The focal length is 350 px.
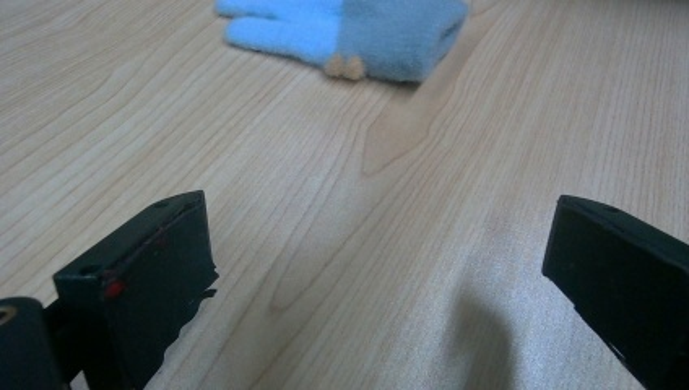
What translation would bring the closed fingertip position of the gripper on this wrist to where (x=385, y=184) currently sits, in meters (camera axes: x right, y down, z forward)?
(0.006, -0.012, 0.019)

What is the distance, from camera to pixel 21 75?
16.2 centimetres

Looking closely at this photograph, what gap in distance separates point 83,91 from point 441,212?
0.537 ft

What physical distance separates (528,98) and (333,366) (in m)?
0.141

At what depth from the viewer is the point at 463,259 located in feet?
0.382

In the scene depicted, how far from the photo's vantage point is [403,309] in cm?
10.7

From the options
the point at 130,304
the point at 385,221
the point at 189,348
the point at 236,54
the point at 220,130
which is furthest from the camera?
the point at 236,54

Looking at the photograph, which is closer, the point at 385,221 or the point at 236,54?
the point at 385,221

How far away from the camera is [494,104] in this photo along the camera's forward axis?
15.7cm

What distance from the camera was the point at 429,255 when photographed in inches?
4.61

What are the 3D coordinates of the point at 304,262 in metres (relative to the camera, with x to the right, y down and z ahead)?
(-0.013, 0.022, 0.115)

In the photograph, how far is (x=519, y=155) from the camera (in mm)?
141

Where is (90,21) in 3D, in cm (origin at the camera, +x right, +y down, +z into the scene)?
(-13.6, -9.3, 18.7)

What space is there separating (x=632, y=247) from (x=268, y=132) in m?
0.122

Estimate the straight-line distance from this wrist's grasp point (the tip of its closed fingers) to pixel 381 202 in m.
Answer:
0.016

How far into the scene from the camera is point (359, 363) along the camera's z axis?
0.099 m

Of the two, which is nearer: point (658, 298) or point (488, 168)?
point (658, 298)

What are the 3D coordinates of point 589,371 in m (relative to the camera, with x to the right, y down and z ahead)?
(0.069, 0.050, 0.098)

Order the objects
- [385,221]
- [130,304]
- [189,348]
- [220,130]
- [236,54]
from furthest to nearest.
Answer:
1. [236,54]
2. [220,130]
3. [385,221]
4. [189,348]
5. [130,304]

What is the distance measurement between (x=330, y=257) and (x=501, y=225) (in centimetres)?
6.1

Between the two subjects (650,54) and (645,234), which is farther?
(650,54)

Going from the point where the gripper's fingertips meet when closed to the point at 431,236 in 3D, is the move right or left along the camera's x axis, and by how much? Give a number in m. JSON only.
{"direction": "right", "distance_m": 0.020}

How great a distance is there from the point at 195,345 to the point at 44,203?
0.263 feet

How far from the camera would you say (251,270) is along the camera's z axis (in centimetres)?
11.3

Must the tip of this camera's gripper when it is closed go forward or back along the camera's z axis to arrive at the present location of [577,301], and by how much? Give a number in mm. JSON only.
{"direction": "back", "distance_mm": 34}

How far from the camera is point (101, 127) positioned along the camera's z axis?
146 millimetres

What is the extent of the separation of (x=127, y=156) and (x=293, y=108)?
6.9 centimetres
